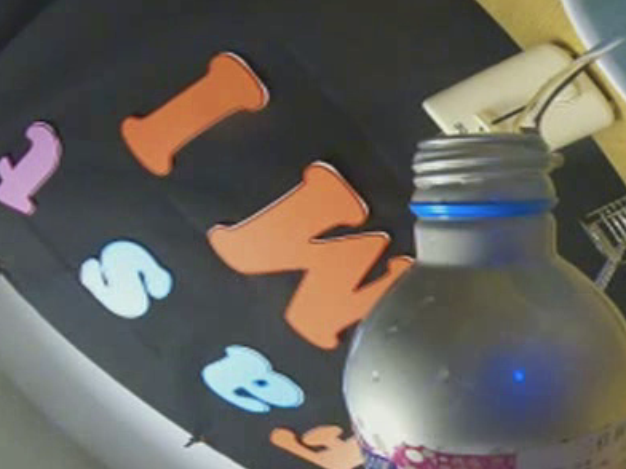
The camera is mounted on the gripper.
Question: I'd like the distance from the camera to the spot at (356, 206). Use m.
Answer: 0.943 meters

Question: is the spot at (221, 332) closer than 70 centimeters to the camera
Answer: nope

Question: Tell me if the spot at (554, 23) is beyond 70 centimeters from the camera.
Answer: nope

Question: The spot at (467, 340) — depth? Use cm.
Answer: 8.9 centimeters

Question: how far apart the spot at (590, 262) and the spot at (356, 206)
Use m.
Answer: 0.480 meters

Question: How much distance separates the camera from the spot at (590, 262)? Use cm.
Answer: 93.1 centimeters

